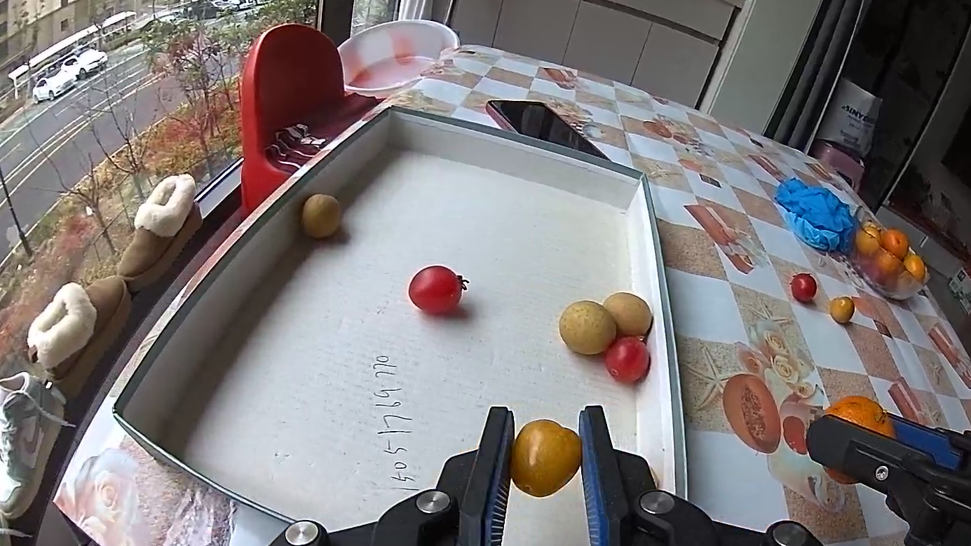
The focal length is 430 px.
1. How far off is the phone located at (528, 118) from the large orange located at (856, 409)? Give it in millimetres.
Estimated: 388 mm.
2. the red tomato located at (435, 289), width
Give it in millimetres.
24 mm wide.
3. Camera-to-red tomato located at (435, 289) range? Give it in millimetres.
Looks like 193 mm.
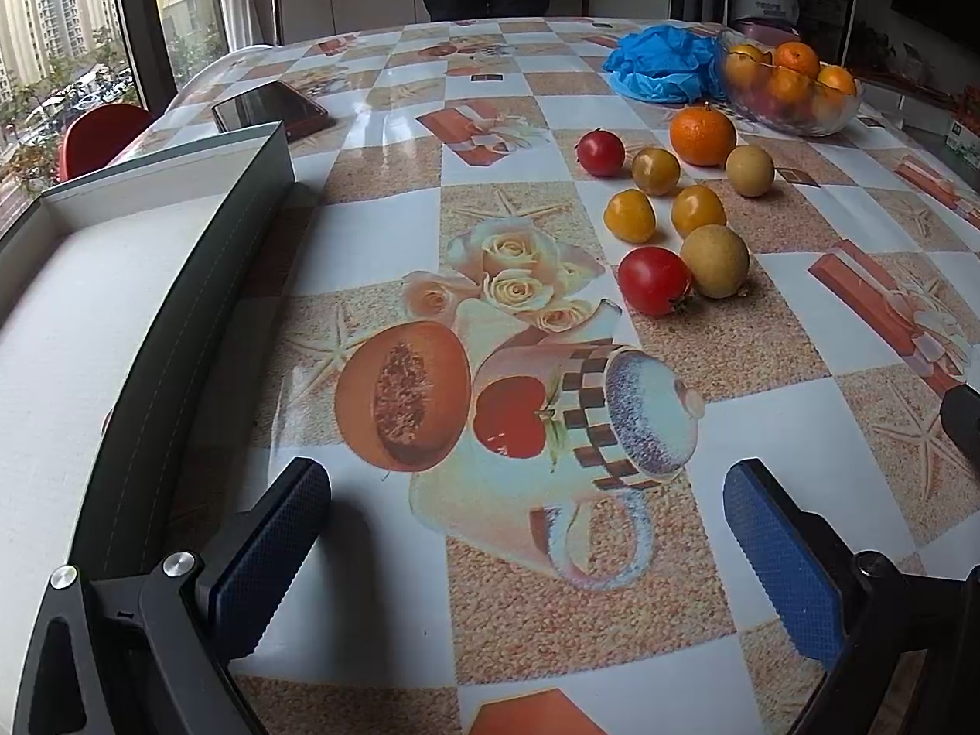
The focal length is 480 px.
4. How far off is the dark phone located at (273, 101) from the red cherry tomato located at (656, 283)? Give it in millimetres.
Estimated: 345 mm.
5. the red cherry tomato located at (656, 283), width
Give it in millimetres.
24 mm wide.
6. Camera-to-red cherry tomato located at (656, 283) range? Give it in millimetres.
Looks like 145 mm.
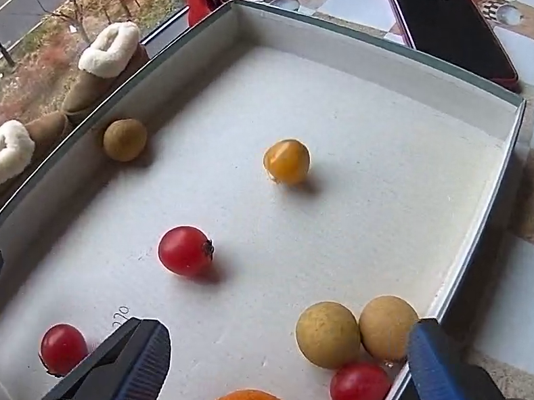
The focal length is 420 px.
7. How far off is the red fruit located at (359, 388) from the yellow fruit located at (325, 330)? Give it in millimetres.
Estimated: 26 mm.
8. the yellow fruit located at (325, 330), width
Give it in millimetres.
24 mm wide.
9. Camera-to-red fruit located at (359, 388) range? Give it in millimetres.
Looks like 147 mm.
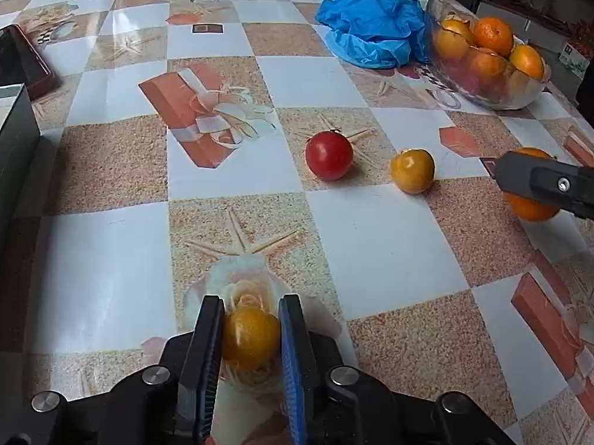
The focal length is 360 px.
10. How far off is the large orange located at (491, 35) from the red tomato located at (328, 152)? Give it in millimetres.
Estimated: 221 mm.
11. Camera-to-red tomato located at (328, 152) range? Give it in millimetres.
Looks like 164 mm.
